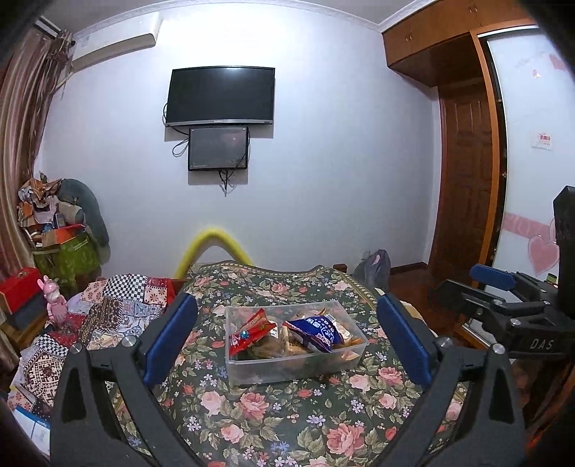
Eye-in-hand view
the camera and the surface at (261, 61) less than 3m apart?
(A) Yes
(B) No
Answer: (A)
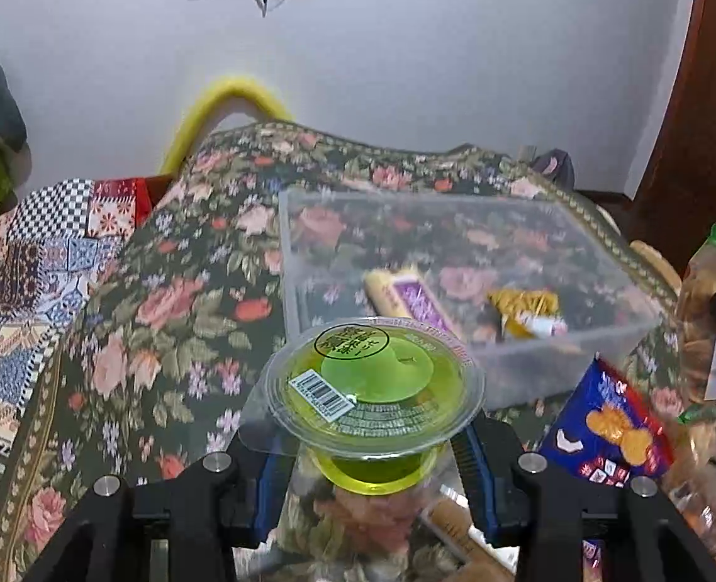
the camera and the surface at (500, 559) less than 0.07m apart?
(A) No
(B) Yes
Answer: (A)
